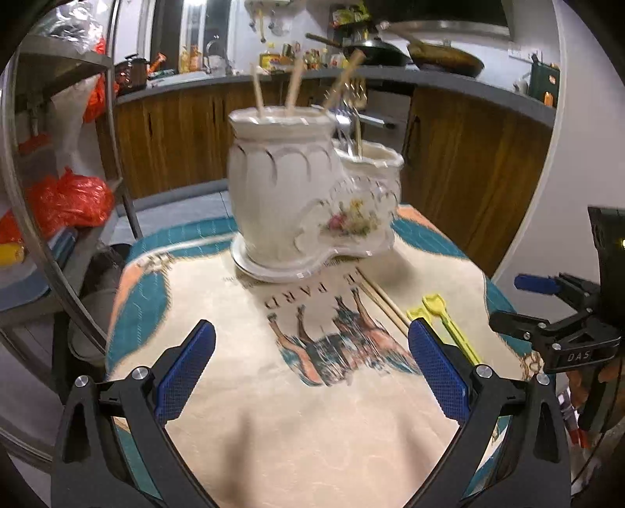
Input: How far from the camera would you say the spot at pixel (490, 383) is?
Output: 54 mm.
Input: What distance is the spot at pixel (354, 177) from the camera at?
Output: 199 mm.
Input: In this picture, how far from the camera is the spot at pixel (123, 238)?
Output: 1099 mm.
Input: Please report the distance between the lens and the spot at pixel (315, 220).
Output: 190 mm.
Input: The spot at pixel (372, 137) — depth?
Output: 741 mm.
